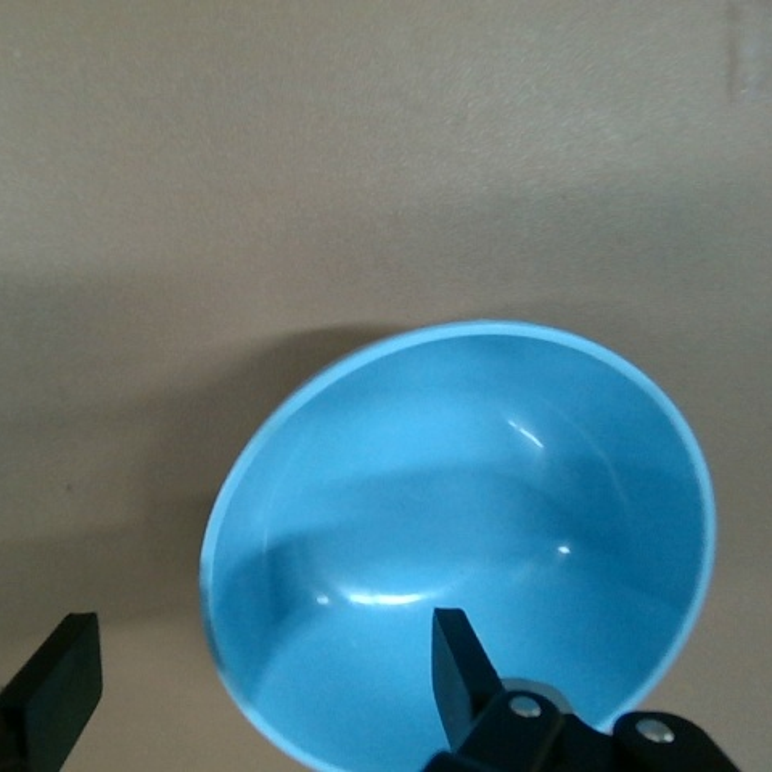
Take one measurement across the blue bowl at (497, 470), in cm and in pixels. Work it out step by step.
Physical size: about 12.9 cm
Edge pixels: (202, 598), (709, 485)
Apparent size = sqrt((709 - 202)^2 + (598 - 485)^2) = 519 px
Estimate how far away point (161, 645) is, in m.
0.21
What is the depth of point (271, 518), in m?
0.19
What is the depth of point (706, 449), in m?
0.22
